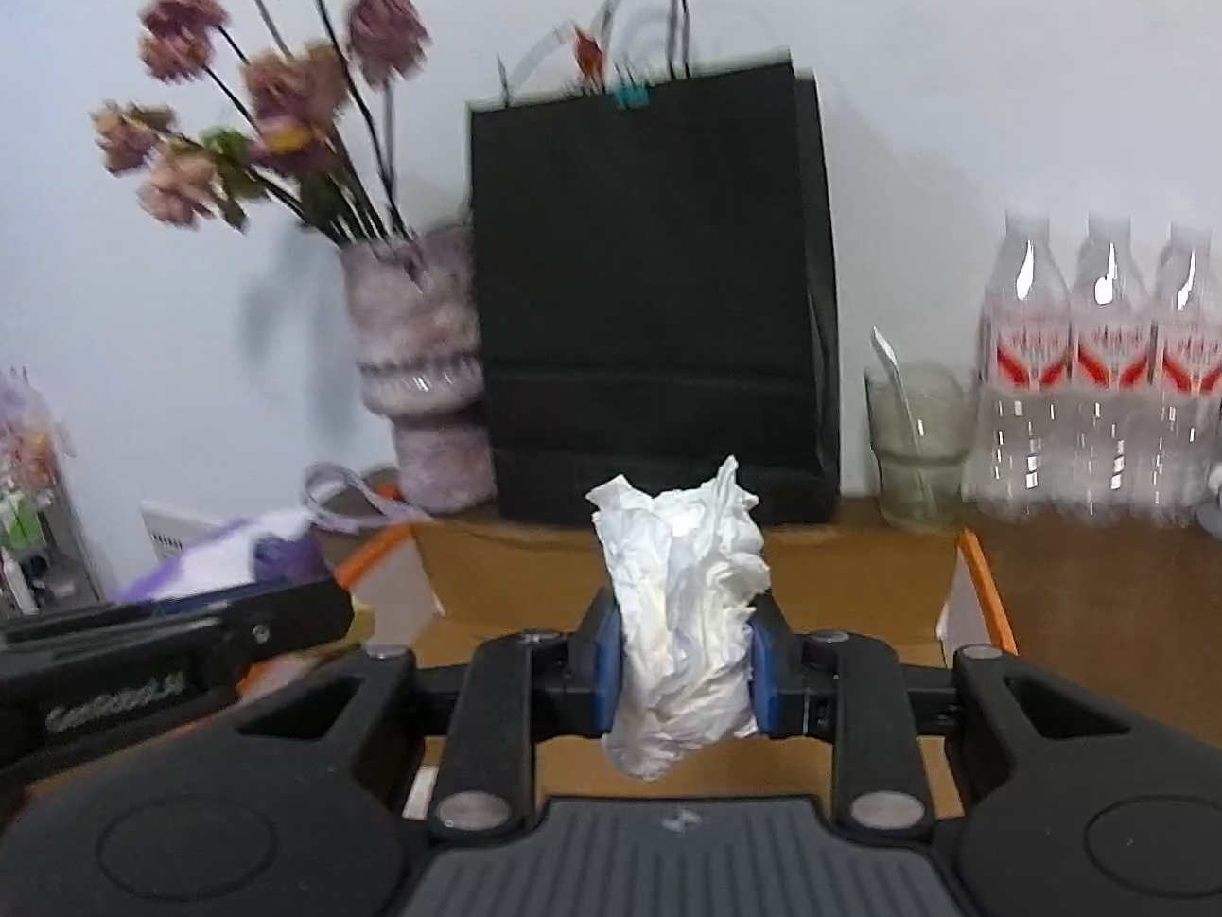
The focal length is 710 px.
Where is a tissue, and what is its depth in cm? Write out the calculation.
Location: (689, 569)
Edges: (675, 490), (692, 751)
Span in the image = √((692 − 675)² + (751 − 490)²) = 262 px
Actual span ≈ 5.0 cm
Distance from the camera = focal length × actual span ÷ span in the image = 710 × 5.0 ÷ 262 = 13.5 cm
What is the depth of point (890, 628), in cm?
36.9
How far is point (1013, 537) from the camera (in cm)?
46.7
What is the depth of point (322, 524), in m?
0.567
